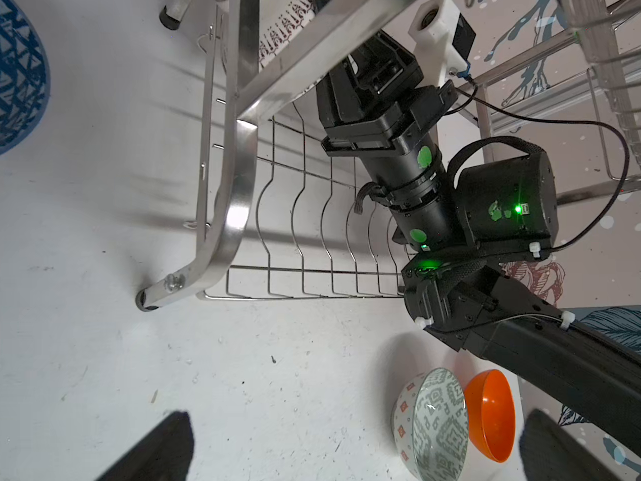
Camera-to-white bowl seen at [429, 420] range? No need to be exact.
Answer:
437mm
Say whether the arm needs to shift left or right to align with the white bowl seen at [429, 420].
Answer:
right
